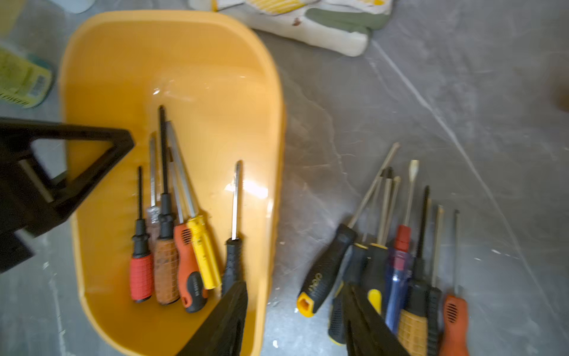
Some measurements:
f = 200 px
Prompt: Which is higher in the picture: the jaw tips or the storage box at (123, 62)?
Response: the storage box at (123, 62)

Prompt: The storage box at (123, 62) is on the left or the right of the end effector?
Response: left

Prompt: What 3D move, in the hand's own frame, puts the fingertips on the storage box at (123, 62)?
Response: 13.7 cm to the left, then 9.5 cm up, then 12.4 cm forward

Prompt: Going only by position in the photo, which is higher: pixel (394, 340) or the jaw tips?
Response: the jaw tips

